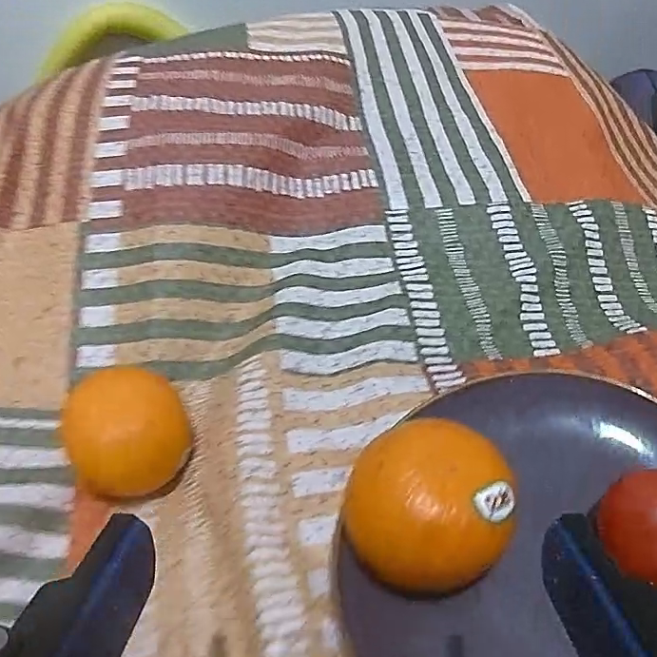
1. The small orange at x=431, y=501 never gets reached by a sideways scan starting at the image centre if the scan goes which way, left or right?
left
2. Counting items across the picture from one side, which side, left or right, should you count from for the small orange at x=431, y=501 to be counted after the red tomato at x=652, y=514?
right
3. Would cropping away the left half of this picture keep the red tomato at x=652, y=514 in view?
yes
